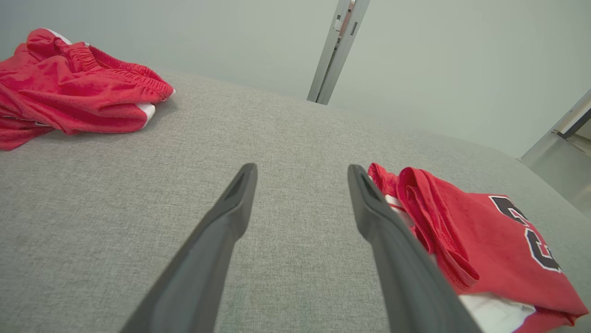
- How far does the camera sit from the surface at 150,183?
[a] 32.4 cm [b] 19.6 cm [c] 7.2 cm [d] 11.8 cm
- [b]
- i need the depth for the surface at 275,53
[a] 42.4 cm [b] 27.6 cm [c] 65.2 cm [d] 17.9 cm
- [c]
- distance from camera to the surface at 404,90?
[a] 50.6 cm [b] 75.3 cm
- [b]
- camera to the surface at 153,152 longer than camera to the surface at 153,214?
[a] No [b] Yes
- [b]
- How far from the surface at 404,90 is the surface at 257,25?
[a] 51.1 cm [b] 28.5 cm
- [a]
- What's the distance from my viewpoint to the surface at 257,25?
[a] 130.1 cm [b] 60.4 cm [c] 13.0 cm [d] 28.0 cm
- [b]
